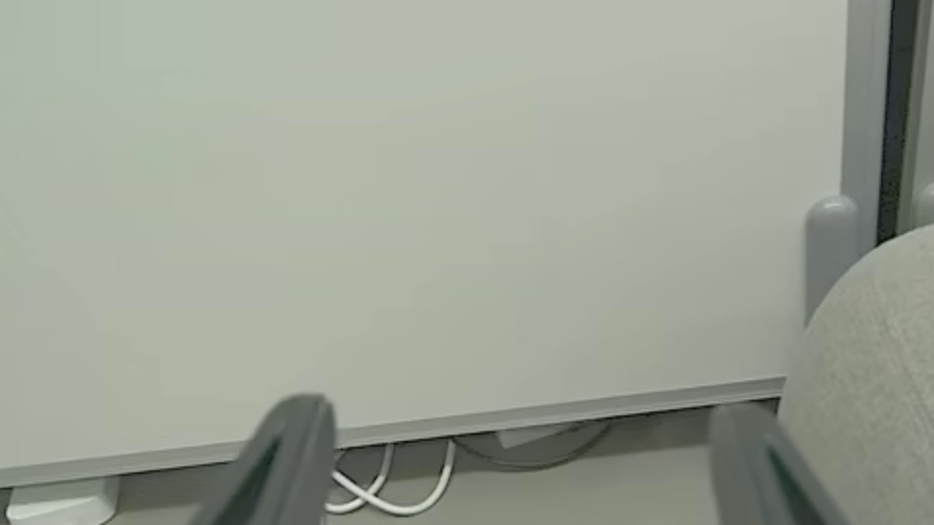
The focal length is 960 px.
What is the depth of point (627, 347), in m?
0.797
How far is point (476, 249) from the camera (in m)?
0.746
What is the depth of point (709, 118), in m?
0.689
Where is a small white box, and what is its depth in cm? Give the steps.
Location: (53, 510)
Edge pixels: (8, 517), (114, 507)
Apparent size = sqrt((114 - 8)^2 + (517 - 507)^2) = 106 px
Real size: about 9.6 cm
Distance from the camera = focal length * real size / apparent size = 960 * 9.6 / 106 = 86.9 cm
